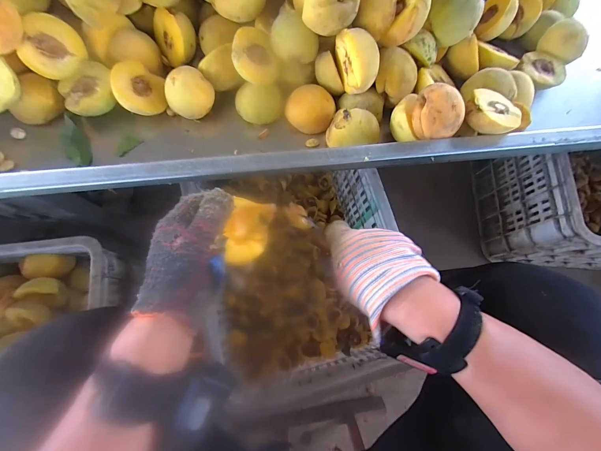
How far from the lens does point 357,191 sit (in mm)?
622

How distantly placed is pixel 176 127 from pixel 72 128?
12.8 cm

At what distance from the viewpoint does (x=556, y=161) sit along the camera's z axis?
0.570m

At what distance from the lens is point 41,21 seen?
325mm

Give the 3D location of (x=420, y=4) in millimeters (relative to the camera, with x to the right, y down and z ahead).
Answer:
(131, -242, 311)

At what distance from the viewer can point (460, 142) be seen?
1.105 feet

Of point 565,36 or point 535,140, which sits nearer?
point 535,140

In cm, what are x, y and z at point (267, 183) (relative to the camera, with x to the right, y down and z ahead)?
(-9.0, -11.2, 76.3)

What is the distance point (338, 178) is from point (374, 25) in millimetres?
401

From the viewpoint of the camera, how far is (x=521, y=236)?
0.655 metres

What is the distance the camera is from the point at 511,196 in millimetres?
694

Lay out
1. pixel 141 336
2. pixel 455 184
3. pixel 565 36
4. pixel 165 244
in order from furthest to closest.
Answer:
pixel 455 184 → pixel 565 36 → pixel 165 244 → pixel 141 336

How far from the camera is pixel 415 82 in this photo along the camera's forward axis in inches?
14.64

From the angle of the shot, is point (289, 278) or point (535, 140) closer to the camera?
point (535, 140)

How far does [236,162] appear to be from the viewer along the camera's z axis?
1.043 feet

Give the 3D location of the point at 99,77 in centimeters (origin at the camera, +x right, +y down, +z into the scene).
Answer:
(-25.4, -18.8, 35.9)

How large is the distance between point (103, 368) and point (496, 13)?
2.099ft

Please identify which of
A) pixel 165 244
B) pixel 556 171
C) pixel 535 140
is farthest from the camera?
pixel 556 171

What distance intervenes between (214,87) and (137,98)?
3.82 inches

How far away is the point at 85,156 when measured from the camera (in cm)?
37.0

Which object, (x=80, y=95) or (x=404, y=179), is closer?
(x=80, y=95)

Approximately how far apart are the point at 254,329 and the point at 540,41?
0.688 m

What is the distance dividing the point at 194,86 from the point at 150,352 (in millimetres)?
304
